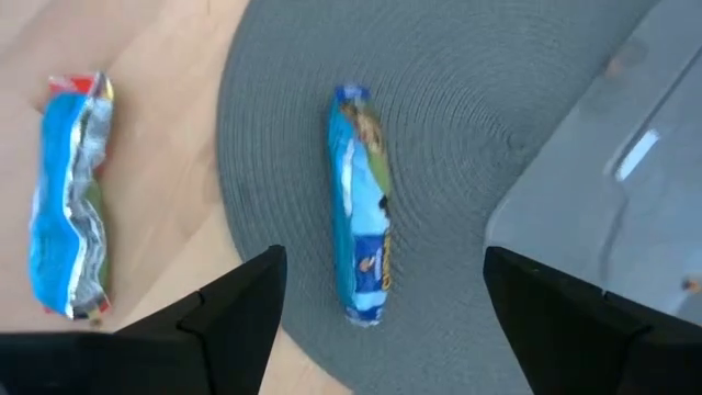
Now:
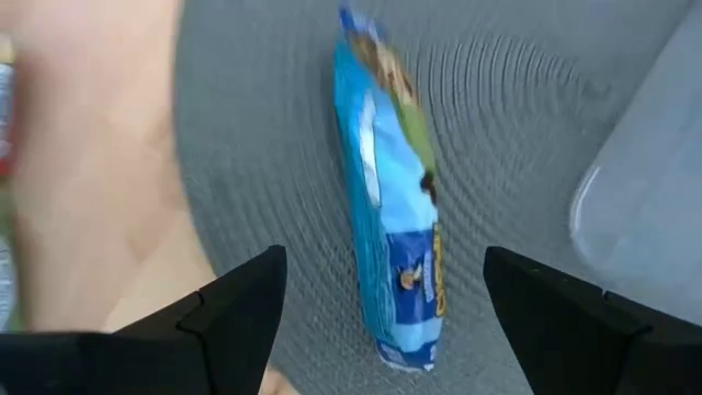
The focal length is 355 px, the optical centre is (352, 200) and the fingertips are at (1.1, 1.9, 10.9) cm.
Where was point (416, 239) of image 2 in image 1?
[372, 240]
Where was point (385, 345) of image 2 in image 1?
[348, 306]
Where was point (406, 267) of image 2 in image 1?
[364, 257]
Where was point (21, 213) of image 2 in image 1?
[108, 200]
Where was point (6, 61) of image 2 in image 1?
[110, 99]
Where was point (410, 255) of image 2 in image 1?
[368, 249]
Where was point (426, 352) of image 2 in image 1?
[373, 312]
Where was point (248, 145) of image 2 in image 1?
[265, 164]
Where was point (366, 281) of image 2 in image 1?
[339, 264]
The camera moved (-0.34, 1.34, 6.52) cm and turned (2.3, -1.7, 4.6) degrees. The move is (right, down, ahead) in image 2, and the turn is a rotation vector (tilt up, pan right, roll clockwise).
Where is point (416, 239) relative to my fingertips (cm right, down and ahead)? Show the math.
Match in image 1: (372, 240)
Lens distortion: small
Without the rotation = (372, 240) rotated by (-2.3, 1.7, -4.6) degrees = (386, 252)
Disparity in x = 386 - 416 = -30 px
Pixels from centre = 386 - 352 = 34 px
Depth = (focal length * move right - pixels from centre * move ahead) / disparity = (355 * (-0.34) - 34 * 6.52) / (-30) = (-120.7 - 221.68) / (-30) = -342.38 / (-30) = 11.4 cm
Right of the camera = (x - centre x) * depth / focal length = (416 - 352) * 11.4 / 355 = 2.1 cm
Down from the camera = (y - centre y) * depth / focal length = (239 - 200) * 11.4 / 355 = 1.3 cm
Offset = (right, down, depth) - fingertips = (2.1, 1.3, 11.4) - (1.1, 1.9, 10.9) = (1.0, -0.6, 0.5) cm
If I closed now, would that point be between the fingertips? maybe
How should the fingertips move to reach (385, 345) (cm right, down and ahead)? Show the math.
Match in image 1: (348, 306)
Lens distortion: small
Without the rotation = (348, 306) rotated by (-2.3, 1.7, -4.6) degrees = (368, 321)
Disparity in y = 321 - 345 = -24 px
Pixels from centre = 321 - 200 = 121 px
Depth = (focal length * move down - pixels from centre * move ahead) / disparity = (355 * 1.34 - 121 * 6.52) / (-24) = (475.7 - 788.92) / (-24) = -313.22 / (-24) = 13.1 cm
Right of the camera = (x - centre x) * depth / focal length = (385 - 352) * 13.1 / 355 = 1.2 cm
Down from the camera = (y - centre y) * depth / focal length = (345 - 200) * 13.1 / 355 = 5.4 cm
Offset = (right, down, depth) - fingertips = (1.2, 5.4, 13.1) - (1.1, 1.9, 10.9) = (0.1, 3.5, 2.2) cm
If I closed now, would that point be between the fingertips? no
